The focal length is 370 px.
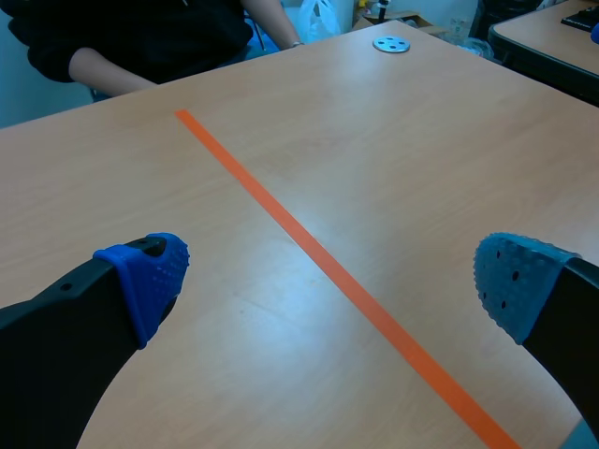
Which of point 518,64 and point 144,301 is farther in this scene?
point 518,64

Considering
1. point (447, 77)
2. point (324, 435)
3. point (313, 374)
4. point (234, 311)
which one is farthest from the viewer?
point (447, 77)

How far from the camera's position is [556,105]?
62.7 centimetres

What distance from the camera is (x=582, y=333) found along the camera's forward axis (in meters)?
0.078

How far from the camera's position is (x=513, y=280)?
0.094m

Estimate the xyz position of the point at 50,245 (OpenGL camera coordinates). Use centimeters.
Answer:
(-26.7, -1.4, -38.6)

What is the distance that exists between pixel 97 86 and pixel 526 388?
91.5 centimetres

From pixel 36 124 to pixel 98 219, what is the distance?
0.772 ft

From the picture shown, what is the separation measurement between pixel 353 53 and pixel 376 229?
46.9 centimetres

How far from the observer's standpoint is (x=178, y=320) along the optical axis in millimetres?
336

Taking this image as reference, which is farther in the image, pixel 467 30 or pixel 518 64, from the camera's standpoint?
pixel 467 30

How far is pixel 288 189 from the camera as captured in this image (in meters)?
0.458

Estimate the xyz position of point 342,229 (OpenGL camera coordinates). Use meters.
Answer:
(0.045, 0.003, -0.417)

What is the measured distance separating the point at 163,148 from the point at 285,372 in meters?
0.350

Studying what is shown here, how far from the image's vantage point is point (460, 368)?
1.040ft

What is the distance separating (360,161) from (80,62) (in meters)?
0.658

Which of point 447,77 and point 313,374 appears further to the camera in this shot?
point 447,77

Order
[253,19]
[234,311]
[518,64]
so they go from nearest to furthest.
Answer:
[234,311] < [518,64] < [253,19]

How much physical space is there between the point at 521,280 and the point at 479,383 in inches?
10.42

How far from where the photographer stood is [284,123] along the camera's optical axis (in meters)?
0.553

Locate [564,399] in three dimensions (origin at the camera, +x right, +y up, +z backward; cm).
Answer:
(21.8, -14.0, -30.3)

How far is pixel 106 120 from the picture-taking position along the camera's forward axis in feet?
1.769

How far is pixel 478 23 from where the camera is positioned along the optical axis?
218.9 cm
